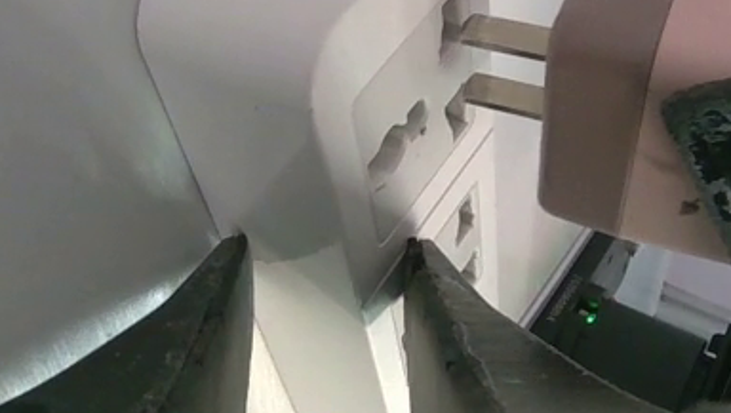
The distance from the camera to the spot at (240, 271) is 126 millimeters.
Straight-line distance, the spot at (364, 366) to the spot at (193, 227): 40 millimeters.
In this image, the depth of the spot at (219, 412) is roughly 101 millimeters.
